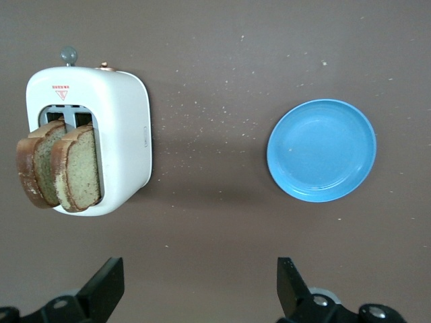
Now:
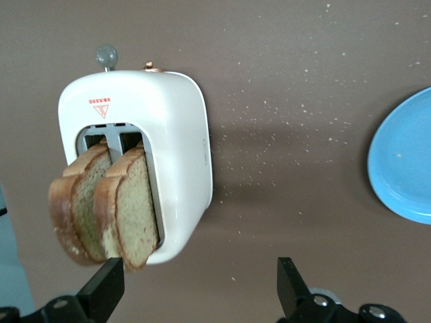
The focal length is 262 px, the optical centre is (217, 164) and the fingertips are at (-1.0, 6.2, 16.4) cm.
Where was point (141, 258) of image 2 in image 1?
[83, 203]
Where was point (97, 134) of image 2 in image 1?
[57, 112]
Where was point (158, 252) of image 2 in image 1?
[98, 205]
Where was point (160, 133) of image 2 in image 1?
[106, 116]
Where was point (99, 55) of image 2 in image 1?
[62, 53]
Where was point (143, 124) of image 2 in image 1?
[93, 107]
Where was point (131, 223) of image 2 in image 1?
[78, 176]
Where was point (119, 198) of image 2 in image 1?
[70, 154]
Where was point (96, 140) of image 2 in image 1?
[55, 117]
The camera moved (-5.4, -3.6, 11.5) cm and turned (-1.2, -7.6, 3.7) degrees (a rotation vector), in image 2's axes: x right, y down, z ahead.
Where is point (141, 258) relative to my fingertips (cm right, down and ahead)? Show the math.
Same point in image 1: (83, 203)
Lens distortion: small
Without the rotation = (83, 203) rotated by (1.2, 7.6, -3.7) degrees = (127, 202)
Shift in y = 202 - 258 = -56 px
Pixels from centre = 202 - 164 = 38 px
Depth = (focal length · move down - pixels from centre · move ahead) / shift = (262 · (-3.6) - 38 · 11.5) / (-56) = (-943.2 - 437) / (-56) = -1380.2 / (-56) = 24.6 cm
Right of the camera ≈ -7.3 cm
Down from the camera ≈ 8.9 cm
Offset = (right, down, depth) - fingertips = (-7.3, 8.9, 24.6) - (-1.0, 6.2, 16.4) = (-6.3, 2.7, 8.2) cm
Would the fingertips close on that exact spot? no
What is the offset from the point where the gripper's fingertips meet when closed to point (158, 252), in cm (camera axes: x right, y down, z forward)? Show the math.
Same point in image 1: (98, 205)
Lens distortion: small
Without the rotation = (98, 205) rotated by (1.2, 7.6, -3.7) degrees = (141, 204)
Shift in y = 204 - 252 = -48 px
Pixels from centre = 204 - 164 = 40 px
Depth = (focal length · move down - pixels from centre · move ahead) / shift = (262 · (-3.6) - 40 · 11.5) / (-48) = (-943.2 - 460) / (-48) = -1403.2 / (-48) = 29.2 cm
Right of the camera ≈ -6.7 cm
Down from the camera ≈ 9.9 cm
Offset = (right, down, depth) - fingertips = (-6.7, 9.9, 29.2) - (-1.0, 6.2, 16.4) = (-5.7, 3.7, 12.8) cm
Would the fingertips close on that exact spot? no
